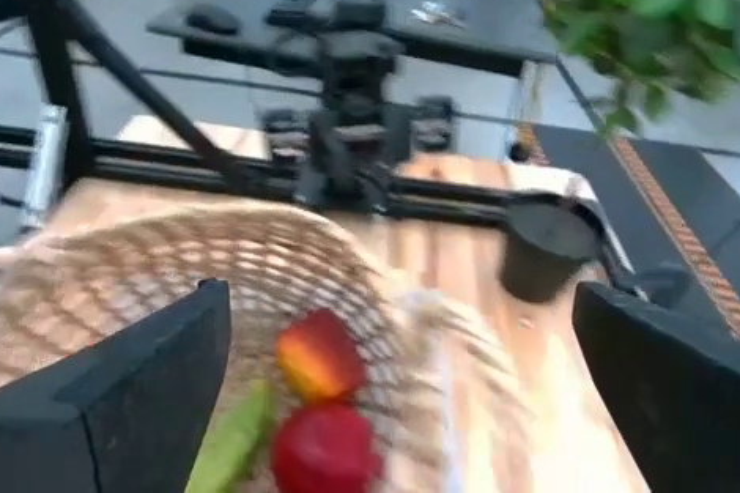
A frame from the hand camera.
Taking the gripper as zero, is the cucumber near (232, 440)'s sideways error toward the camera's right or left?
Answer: Left
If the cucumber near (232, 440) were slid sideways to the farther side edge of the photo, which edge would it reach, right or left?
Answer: Right
